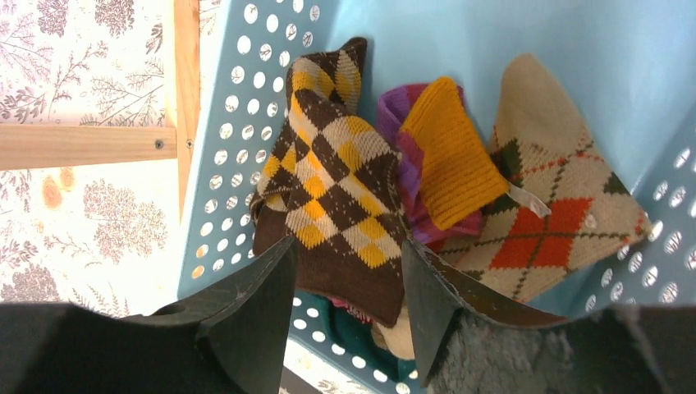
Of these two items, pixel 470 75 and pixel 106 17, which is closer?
pixel 470 75

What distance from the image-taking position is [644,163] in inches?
6.63

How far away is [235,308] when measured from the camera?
0.248ft

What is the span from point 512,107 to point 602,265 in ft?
0.294

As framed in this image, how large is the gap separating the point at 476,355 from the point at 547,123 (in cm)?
12.6

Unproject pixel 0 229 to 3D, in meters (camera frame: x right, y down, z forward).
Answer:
(-0.459, 0.037, 0.460)

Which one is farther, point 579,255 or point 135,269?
point 135,269

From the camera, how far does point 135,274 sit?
353 mm

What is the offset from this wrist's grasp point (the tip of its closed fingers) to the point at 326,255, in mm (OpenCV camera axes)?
(-12, 11, 39)

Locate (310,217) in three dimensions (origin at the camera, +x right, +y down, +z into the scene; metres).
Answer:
(-0.022, 0.009, 0.191)

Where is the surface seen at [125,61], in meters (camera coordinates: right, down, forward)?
(-0.202, -0.125, 0.316)

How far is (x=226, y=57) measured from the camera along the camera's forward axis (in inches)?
6.75

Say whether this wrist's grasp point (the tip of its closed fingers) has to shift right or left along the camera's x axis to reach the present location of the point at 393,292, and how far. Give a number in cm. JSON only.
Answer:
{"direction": "right", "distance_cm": 2.2}

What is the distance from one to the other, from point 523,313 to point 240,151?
0.172 metres

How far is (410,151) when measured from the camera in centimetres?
17.9

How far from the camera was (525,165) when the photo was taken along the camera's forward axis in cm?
16.2

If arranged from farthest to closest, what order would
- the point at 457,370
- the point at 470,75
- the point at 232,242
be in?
the point at 232,242
the point at 470,75
the point at 457,370

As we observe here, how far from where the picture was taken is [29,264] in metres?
0.443

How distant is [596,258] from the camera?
148 mm

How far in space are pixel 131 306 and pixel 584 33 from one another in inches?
17.15

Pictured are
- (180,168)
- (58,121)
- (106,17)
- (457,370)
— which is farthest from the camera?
(58,121)

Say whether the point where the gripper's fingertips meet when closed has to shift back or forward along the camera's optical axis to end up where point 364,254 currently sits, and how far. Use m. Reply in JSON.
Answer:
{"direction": "forward", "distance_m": 0.029}

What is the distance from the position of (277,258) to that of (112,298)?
1.177 feet

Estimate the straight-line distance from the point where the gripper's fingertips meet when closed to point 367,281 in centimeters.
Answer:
4.0

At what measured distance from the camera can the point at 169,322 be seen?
0.056m

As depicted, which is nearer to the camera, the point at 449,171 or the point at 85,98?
the point at 449,171

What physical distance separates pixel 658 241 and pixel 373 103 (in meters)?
0.157
